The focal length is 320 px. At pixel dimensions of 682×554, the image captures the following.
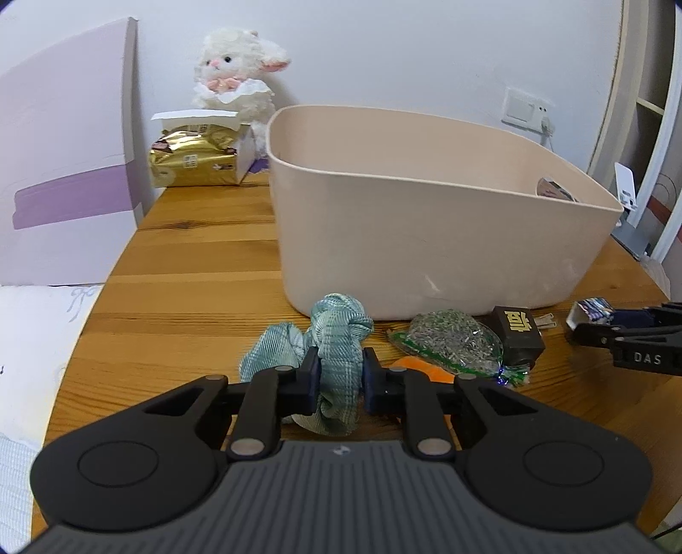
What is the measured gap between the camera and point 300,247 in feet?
0.589

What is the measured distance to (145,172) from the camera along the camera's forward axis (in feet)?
1.753

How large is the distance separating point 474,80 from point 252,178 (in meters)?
0.515

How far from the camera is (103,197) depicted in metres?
0.472

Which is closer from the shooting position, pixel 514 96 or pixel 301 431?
pixel 301 431

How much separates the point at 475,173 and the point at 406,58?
340mm

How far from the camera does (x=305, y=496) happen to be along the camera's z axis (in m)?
0.046

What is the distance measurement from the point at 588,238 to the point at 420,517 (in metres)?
0.238

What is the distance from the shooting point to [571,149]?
2.202 ft

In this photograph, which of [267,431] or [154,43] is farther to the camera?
[154,43]

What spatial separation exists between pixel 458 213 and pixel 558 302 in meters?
0.182

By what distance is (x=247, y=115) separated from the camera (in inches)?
16.80

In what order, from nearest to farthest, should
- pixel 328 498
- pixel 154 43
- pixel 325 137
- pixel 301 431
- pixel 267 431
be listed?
pixel 328 498
pixel 267 431
pixel 301 431
pixel 325 137
pixel 154 43

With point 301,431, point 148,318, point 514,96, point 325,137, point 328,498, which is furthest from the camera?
point 514,96

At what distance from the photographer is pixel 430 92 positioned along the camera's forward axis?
0.561m

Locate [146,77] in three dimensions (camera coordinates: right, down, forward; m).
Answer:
(-0.376, -0.387, 0.438)

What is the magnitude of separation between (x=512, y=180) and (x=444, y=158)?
95mm

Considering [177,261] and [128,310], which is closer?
[128,310]

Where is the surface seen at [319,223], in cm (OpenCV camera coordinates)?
(-1.1, -2.8, 16.3)

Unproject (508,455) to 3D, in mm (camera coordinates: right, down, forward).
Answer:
(35, 37, 52)

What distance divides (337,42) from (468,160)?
0.359m

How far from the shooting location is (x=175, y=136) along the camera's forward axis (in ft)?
1.214

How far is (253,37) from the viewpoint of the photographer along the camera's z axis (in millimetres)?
387
